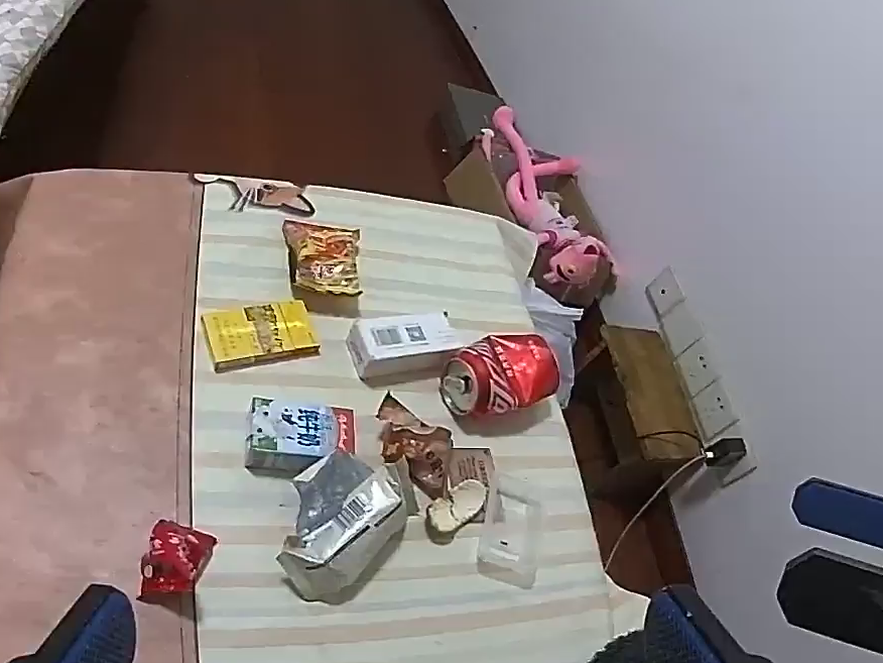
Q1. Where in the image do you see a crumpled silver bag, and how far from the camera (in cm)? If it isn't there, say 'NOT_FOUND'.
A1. (343, 531), 44.8 centimetres

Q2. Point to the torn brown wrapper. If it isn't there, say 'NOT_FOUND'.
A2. (417, 446)

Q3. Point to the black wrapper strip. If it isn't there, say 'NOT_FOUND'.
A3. NOT_FOUND

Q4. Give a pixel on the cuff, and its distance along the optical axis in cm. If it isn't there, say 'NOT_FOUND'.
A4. NOT_FOUND

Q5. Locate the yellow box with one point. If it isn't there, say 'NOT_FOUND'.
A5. (262, 335)

